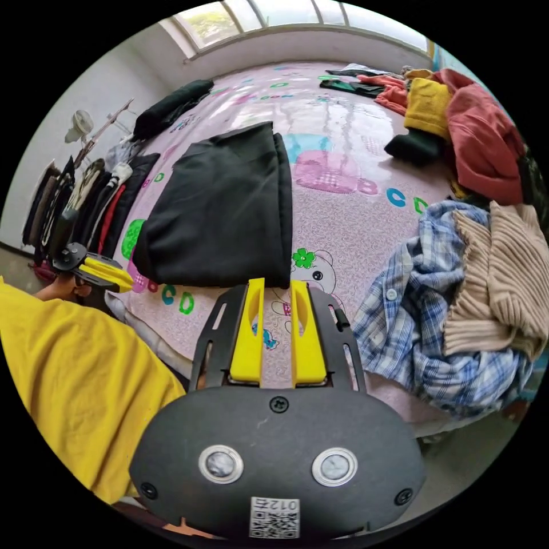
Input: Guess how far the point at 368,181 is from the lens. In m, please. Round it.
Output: About 0.22 meters.
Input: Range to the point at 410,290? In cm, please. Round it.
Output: About 16 centimeters.
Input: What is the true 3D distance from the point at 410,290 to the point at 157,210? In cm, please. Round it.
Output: About 44 centimeters.
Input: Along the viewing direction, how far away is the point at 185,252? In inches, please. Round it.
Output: About 9 inches.
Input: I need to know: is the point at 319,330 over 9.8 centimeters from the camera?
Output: No.
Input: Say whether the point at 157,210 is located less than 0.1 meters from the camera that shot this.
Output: No.
